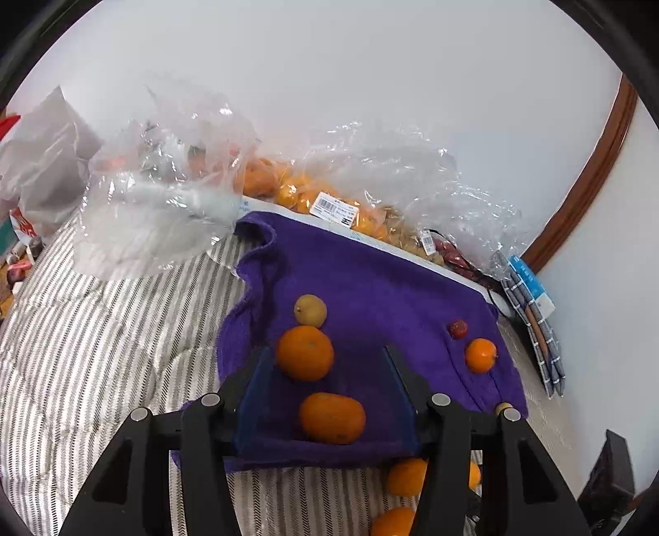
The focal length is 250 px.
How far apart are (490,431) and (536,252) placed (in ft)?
2.512

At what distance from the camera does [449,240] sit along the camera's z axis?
1.224ft

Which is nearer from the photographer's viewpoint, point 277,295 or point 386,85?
point 277,295

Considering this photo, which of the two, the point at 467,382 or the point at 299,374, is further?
the point at 467,382

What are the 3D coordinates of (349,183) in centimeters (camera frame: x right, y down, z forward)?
(3.6, -15.1, 35.1)

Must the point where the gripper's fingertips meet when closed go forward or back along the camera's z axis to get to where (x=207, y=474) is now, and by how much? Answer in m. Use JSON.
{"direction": "back", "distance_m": 0.086}

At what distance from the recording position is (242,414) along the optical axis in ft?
0.236

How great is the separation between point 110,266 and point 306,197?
0.249 metres

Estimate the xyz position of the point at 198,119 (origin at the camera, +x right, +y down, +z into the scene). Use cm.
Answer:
(-9.6, -12.5, 14.3)

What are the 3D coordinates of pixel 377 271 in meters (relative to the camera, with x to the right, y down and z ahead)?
(0.060, -0.016, 0.289)

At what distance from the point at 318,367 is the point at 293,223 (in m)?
0.146

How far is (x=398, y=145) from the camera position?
1.154 feet

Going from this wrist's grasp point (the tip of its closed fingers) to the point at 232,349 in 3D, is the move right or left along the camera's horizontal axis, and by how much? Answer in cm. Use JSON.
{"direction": "left", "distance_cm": 5.4}

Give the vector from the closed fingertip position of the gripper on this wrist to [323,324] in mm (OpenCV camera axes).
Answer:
(-1, -1, 90)

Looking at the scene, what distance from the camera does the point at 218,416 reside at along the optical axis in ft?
0.227

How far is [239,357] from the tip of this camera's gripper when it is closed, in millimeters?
50

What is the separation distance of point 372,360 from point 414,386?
13.5 centimetres

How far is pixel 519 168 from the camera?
39.4cm

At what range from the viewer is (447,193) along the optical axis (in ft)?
1.263

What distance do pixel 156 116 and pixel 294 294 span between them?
0.676 ft

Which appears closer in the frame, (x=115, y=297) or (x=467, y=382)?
(x=115, y=297)

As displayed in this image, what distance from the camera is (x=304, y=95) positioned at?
0.952 ft

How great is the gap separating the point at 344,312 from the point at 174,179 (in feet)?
0.646

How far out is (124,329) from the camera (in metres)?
0.142

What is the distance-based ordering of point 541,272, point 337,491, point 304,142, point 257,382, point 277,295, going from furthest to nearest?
point 541,272 > point 304,142 > point 277,295 > point 337,491 > point 257,382

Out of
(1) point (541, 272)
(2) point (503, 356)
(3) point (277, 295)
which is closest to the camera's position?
(3) point (277, 295)

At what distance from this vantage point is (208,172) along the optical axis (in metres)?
0.193
